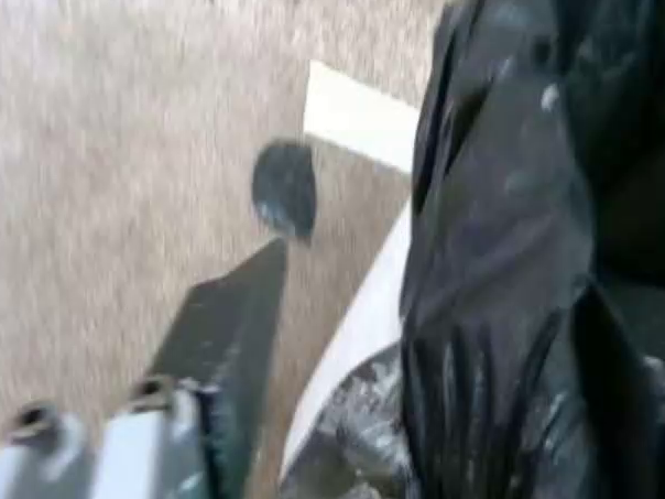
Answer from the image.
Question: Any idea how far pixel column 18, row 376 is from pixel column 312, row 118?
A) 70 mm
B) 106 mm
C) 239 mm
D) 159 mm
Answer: C)

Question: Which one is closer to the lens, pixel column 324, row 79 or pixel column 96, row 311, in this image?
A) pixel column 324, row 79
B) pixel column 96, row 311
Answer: B)

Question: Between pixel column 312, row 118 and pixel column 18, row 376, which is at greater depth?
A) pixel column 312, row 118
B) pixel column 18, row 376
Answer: A)

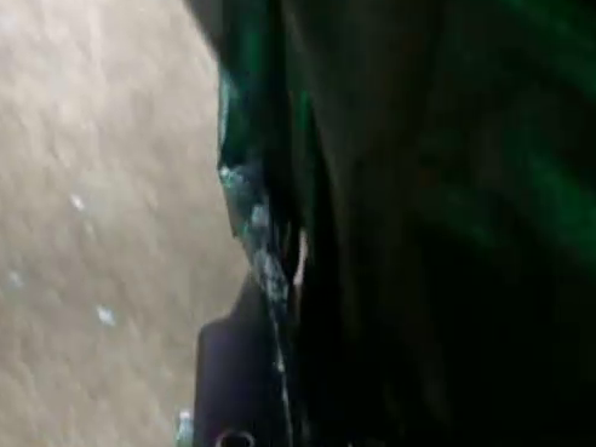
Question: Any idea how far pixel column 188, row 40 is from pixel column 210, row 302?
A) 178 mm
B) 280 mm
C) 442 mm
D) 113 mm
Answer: A)

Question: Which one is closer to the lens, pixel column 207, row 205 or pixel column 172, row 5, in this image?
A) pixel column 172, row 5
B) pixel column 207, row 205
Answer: B)

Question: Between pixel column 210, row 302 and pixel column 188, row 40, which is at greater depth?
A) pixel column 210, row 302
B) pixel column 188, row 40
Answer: B)

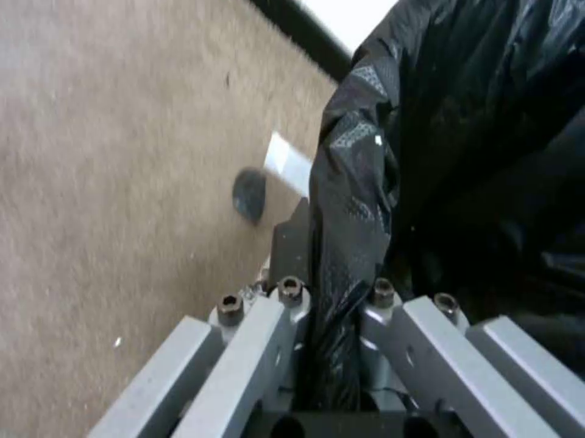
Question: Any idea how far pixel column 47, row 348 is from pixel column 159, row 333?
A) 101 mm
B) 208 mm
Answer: A)

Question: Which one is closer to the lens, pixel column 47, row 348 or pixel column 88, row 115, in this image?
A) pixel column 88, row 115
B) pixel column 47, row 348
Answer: B)

